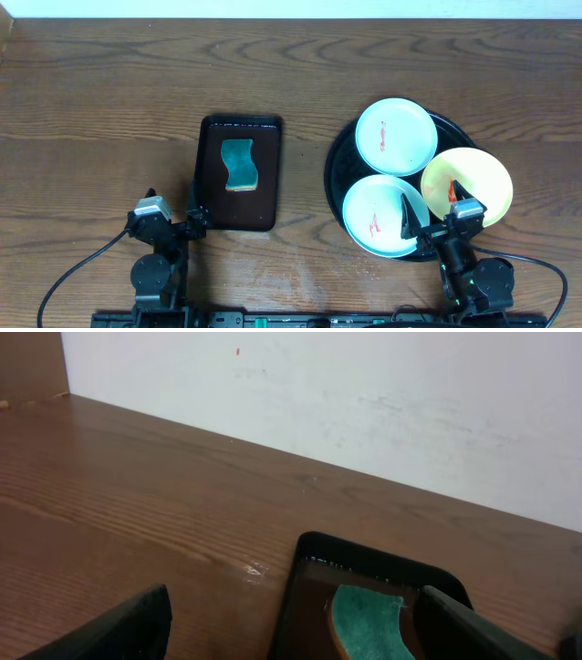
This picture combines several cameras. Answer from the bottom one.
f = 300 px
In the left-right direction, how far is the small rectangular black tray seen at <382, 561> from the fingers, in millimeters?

Close to 102 mm to the right.

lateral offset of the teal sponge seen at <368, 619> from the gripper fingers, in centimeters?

Best guess: 6.9 cm to the right.

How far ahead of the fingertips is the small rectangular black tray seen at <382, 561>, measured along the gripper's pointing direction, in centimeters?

About 20.2 cm.

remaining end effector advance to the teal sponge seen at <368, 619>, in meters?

Around 0.123 m to go.

